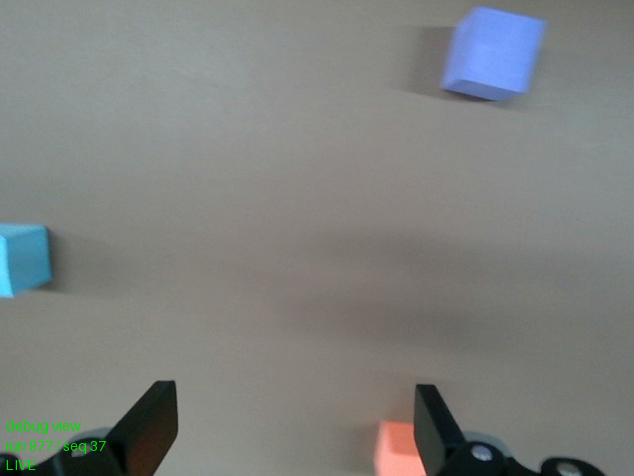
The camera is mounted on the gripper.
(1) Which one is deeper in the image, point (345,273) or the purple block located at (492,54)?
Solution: Point (345,273).
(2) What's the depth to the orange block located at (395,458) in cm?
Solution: 43.9 cm.
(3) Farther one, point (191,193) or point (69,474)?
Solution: Point (191,193).
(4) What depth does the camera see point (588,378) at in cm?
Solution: 47.7 cm.
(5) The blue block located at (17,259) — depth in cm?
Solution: 42.2 cm.
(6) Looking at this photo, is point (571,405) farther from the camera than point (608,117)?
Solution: Yes.
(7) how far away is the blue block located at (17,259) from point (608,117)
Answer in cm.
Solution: 63.3 cm.
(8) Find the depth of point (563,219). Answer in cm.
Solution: 43.9 cm.
